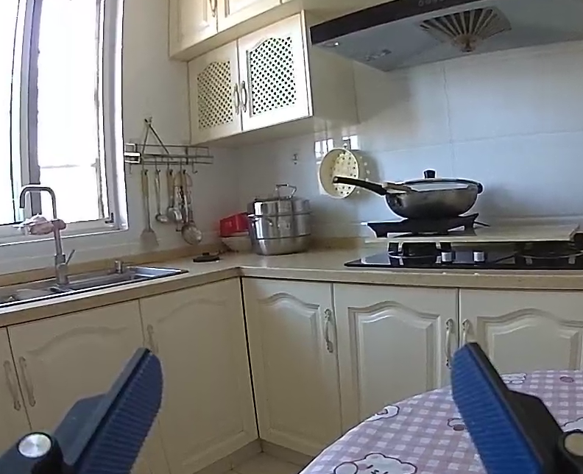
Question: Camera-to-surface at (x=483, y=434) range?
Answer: 10 cm

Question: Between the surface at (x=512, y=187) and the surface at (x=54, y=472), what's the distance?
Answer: 170 cm

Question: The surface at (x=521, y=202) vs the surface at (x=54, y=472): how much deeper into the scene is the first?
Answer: 143 cm

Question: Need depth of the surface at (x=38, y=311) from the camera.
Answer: 107 cm

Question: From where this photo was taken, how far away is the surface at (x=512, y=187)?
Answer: 152 cm

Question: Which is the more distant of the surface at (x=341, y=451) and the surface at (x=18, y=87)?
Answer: the surface at (x=18, y=87)

